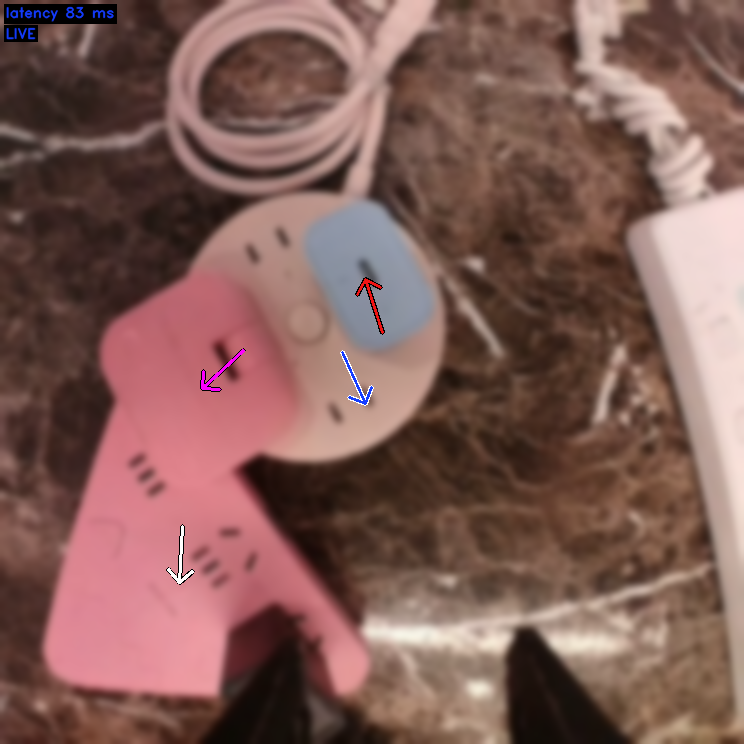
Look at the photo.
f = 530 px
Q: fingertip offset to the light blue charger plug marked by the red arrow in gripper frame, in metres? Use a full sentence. The end effector reaches the light blue charger plug marked by the red arrow with its fingertips after moving 0.012 metres left, 0.050 metres up and 0.086 metres forward.
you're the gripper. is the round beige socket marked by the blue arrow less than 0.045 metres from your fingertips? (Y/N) N
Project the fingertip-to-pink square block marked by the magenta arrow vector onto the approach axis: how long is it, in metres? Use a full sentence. Ignoring sideways offset, the pink square block marked by the magenta arrow is ahead of the fingertips along the gripper's pointing direction by 0.090 metres.
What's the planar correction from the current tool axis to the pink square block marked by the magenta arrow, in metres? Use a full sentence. The sideways and vertical offset from the gripper's axis to the pink square block marked by the magenta arrow is 0.068 metres left and 0.014 metres up.
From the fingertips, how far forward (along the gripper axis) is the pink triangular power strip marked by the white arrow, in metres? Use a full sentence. The remaining forward travel before the fingers are even with the pink triangular power strip marked by the white arrow is 0.068 metres.
